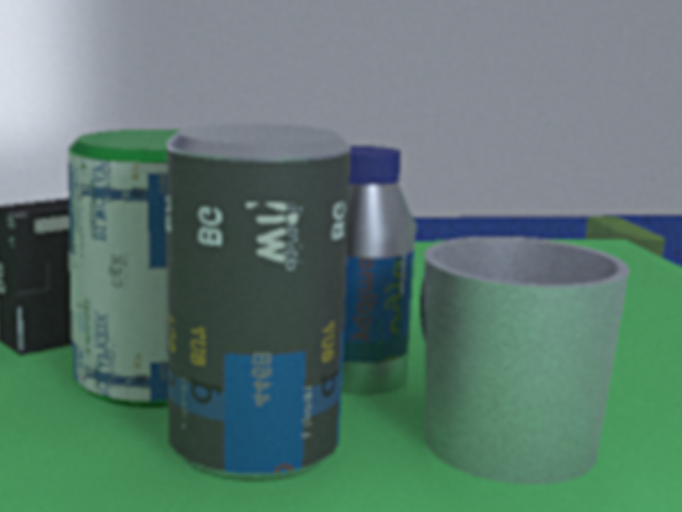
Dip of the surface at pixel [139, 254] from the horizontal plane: 90 degrees
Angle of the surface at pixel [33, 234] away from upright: 0 degrees
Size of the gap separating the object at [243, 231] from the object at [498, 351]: 3.0 cm
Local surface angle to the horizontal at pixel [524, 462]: 87 degrees
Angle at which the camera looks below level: 14 degrees
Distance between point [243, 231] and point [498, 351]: 10.0 cm
